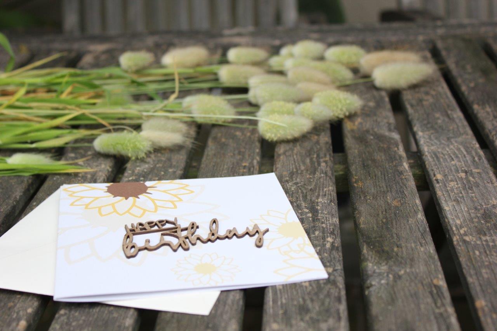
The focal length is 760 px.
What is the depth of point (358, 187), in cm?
48.3
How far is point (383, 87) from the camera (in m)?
0.644
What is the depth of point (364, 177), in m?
0.493
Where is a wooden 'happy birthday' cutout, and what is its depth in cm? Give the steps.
Pixel: (180, 237)
Edges: (122, 239), (269, 230)
Span in the image = sqrt((269 - 122)**2 + (239 - 230)**2) = 147 px
Actual span ~ 8.4 cm
Distance from the camera = focal length * actual span / span in the image = 760 * 8.4 / 147 = 43.4 cm
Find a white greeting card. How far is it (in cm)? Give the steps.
Pixel: (179, 237)
Edges: (58, 243), (304, 233)
Span in the image = sqrt((304 - 58)**2 + (243 - 233)**2) = 246 px
Actual span ~ 14.1 cm
Distance from the camera = focal length * actual span / span in the image = 760 * 14.1 / 246 = 43.6 cm
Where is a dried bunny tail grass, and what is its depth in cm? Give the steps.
Pixel: (401, 74)
Edges: (372, 78), (434, 70)
Span in the image = sqrt((434 - 372)**2 + (78 - 70)**2) = 63 px
Actual span ~ 5.2 cm
Distance from the camera = focal length * actual span / span in the image = 760 * 5.2 / 63 = 62.7 cm
